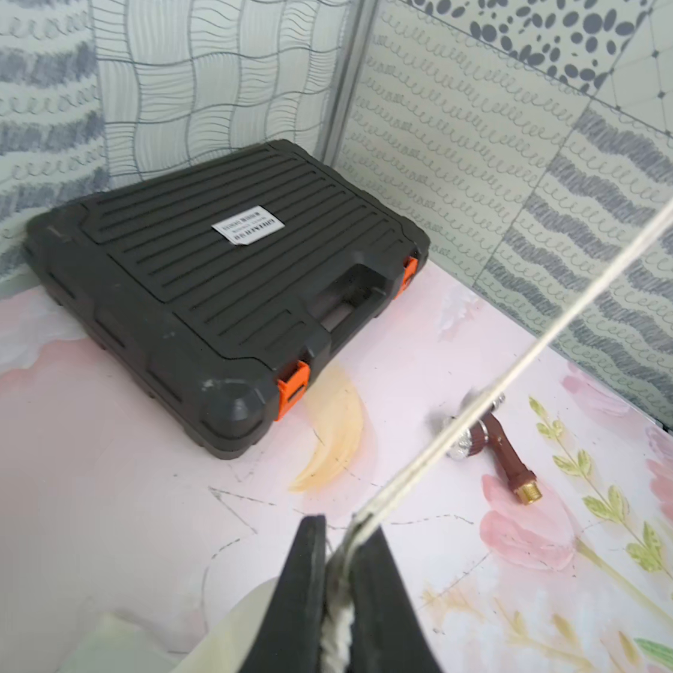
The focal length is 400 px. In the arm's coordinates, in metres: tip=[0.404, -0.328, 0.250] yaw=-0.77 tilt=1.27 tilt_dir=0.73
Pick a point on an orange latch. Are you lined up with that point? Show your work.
Orange latch: at (291, 387)
Where the gripper would land, going straight down: (255, 670)
Error right in the image ~ 0.002 m
Error up in the image ~ 0.168 m
Image right, in the arm's axes = (cos(yaw), sin(yaw)) = (cos(-0.77), sin(-0.77)) = (0.718, -0.696)
Image up, in the arm's axes = (-sin(yaw), cos(yaw)) = (0.696, 0.718)
Move = error right * image right + error up * image up = 0.002 * (0.718, -0.696) + 0.168 * (0.696, 0.718) = (0.118, 0.119) m
Target = tip + move = (0.404, -0.328) + (0.118, 0.119) = (0.522, -0.209) m
Length of the move = sqrt(0.118**2 + 0.119**2) = 0.168 m
Lined up (within 0.02 m)? 0.168 >= 0.02, so no
